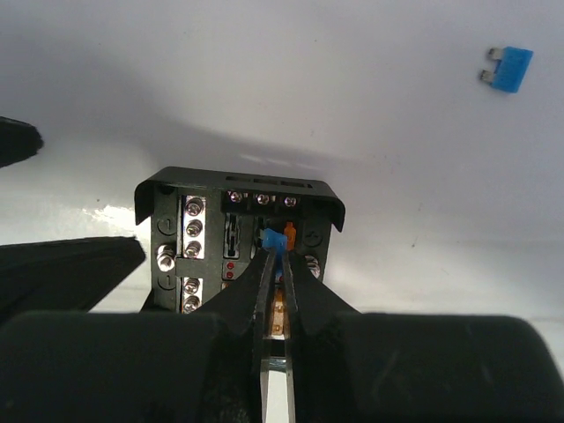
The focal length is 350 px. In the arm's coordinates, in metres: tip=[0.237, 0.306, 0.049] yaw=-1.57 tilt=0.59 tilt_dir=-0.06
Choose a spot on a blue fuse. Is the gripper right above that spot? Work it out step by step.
Blue fuse: at (506, 78)
Spot straight below the gripper: (271, 255)
Offset right in the image ≈ 0.111 m
Offset up in the image ≈ 0.074 m
Image right, in the arm's axes = (cos(yaw), sin(yaw)) = (cos(-1.57), sin(-1.57)) = (0.001, -1.000)
Image up, in the arm's axes = (-sin(yaw), cos(yaw)) = (1.000, 0.001)
Move = offset right × image right + offset up × image up = 0.111 × (0.001, -1.000) + 0.074 × (1.000, 0.001) = (0.074, -0.111) m
Goal = tip + move = (0.237, 0.306) + (0.074, -0.111) = (0.311, 0.195) m
Distance to move = √(0.074² + (-0.111)²) = 0.133 m
Lined up (within 0.02 m)? 0.133 ≥ 0.02, so no
